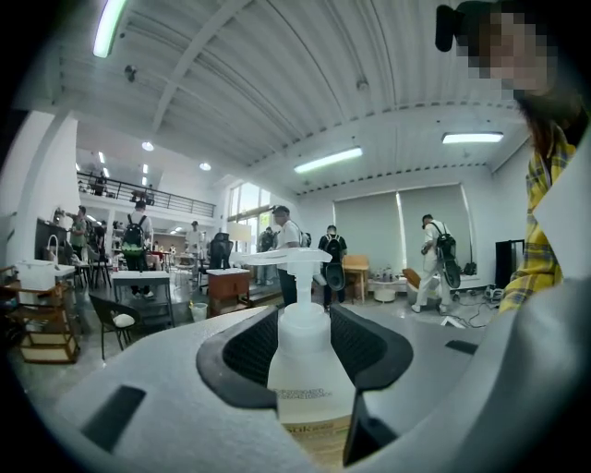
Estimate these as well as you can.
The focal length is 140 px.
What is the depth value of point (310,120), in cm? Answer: 168 centimeters.
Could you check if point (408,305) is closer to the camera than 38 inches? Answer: No.
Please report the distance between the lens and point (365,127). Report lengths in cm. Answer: 169 centimeters.
